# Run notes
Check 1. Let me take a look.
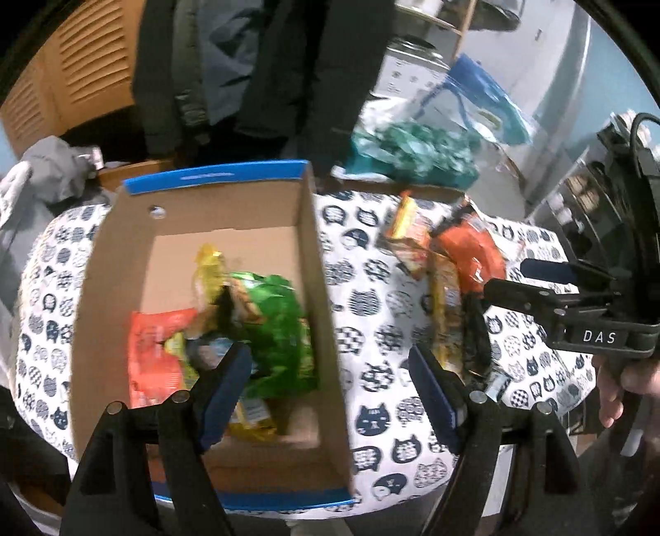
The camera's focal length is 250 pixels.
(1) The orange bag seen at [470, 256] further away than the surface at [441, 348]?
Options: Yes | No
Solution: Yes
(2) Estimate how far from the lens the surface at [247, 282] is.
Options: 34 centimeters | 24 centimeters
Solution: 24 centimeters
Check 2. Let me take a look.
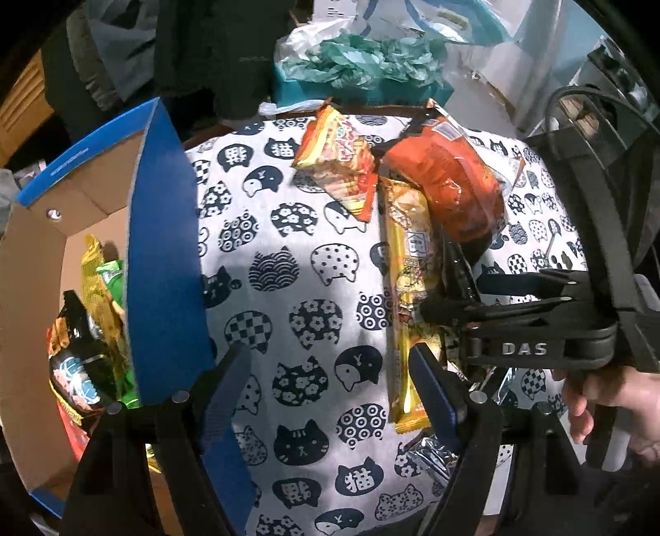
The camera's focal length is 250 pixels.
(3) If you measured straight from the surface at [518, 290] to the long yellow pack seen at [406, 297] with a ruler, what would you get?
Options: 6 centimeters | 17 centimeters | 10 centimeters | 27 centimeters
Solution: 10 centimeters
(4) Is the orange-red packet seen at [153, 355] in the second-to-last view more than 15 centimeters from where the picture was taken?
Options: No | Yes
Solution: Yes
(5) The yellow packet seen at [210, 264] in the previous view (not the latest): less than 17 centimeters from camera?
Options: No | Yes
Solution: No
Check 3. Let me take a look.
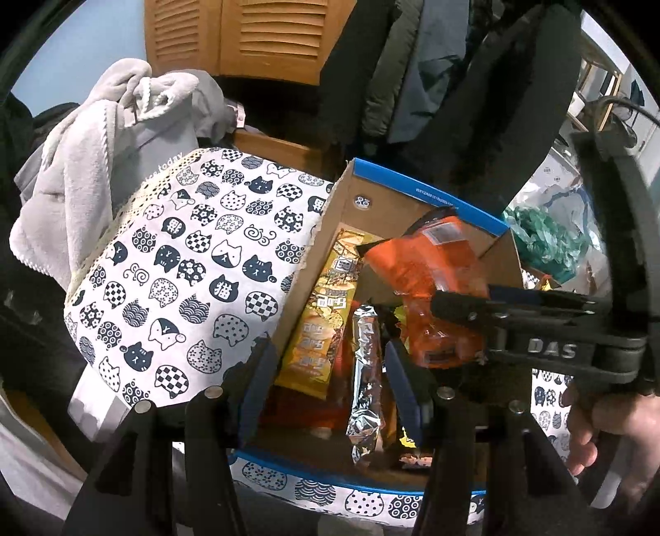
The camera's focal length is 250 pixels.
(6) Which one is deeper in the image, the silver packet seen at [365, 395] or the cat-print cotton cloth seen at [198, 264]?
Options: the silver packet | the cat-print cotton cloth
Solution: the cat-print cotton cloth
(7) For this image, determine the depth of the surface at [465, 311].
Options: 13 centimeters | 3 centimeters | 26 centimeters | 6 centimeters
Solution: 13 centimeters
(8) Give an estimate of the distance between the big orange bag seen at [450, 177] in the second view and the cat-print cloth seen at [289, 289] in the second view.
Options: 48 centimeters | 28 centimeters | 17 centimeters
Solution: 17 centimeters
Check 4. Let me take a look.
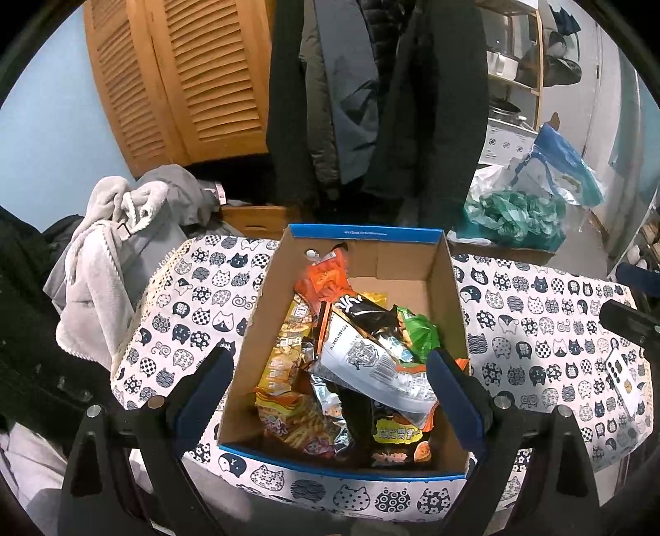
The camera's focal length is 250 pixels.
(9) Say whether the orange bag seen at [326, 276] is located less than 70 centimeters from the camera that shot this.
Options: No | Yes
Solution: Yes
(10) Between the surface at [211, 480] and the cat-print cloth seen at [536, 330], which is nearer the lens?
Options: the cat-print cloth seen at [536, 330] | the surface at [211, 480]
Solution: the surface at [211, 480]
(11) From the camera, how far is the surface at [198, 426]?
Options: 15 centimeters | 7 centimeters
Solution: 7 centimeters
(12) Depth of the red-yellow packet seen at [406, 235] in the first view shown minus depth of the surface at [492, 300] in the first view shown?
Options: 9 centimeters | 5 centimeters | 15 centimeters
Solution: 15 centimeters
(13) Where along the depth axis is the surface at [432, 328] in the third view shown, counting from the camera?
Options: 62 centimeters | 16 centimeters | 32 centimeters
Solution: 16 centimeters
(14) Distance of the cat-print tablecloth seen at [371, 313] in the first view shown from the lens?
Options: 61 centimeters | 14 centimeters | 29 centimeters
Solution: 29 centimeters
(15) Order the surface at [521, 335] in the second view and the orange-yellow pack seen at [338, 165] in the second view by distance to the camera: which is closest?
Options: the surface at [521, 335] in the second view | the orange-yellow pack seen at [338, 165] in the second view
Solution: the surface at [521, 335] in the second view
